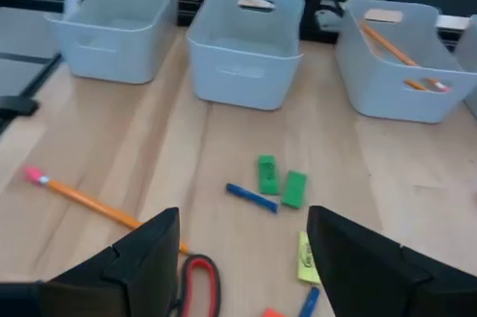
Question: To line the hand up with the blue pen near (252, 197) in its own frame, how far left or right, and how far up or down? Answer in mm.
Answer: Move 28 mm to the right and 82 mm down.

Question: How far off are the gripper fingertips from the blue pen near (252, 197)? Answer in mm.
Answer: Something like 203 mm.

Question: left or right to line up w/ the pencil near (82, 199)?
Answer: The pencil near (82, 199)? left.

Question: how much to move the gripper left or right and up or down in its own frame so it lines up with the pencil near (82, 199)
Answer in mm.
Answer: Aligning the claw with the pencil near (82, 199) in gripper coordinates takes 136 mm to the left and 78 mm down.

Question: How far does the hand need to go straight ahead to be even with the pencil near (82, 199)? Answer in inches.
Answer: Estimated 6.7 in.

